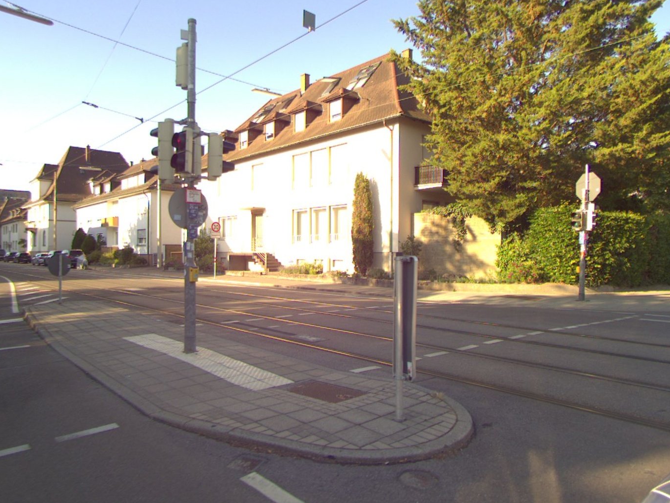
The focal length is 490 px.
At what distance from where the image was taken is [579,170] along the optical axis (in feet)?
61.1

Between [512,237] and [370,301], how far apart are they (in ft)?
29.7

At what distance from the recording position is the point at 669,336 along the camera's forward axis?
9.14 m

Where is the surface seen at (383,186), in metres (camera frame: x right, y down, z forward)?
(2.25, -3.03, 23.90)

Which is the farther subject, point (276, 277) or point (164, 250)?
point (164, 250)

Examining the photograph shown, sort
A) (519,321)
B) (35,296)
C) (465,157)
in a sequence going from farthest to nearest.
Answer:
(465,157) > (35,296) > (519,321)

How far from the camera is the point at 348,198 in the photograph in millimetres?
25495

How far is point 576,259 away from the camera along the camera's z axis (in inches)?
741

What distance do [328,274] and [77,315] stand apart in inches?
590

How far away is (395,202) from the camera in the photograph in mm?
23398

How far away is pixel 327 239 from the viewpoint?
2665 cm

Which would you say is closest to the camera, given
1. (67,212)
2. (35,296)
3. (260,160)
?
(35,296)

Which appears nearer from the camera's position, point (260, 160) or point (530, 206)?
point (530, 206)

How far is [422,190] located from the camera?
2446cm

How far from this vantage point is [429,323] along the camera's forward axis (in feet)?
32.8

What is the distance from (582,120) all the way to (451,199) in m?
8.05

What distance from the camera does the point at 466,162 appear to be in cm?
1835

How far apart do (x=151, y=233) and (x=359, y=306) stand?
3553 centimetres

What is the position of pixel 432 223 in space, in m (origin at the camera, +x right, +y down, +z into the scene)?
(4.40, -1.25, 23.04)

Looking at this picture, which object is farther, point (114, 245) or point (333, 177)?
point (114, 245)

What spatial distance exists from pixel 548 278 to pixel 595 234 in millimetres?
2165

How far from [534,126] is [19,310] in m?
16.1

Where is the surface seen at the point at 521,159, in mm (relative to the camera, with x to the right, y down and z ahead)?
(7764, -3741, 21625)
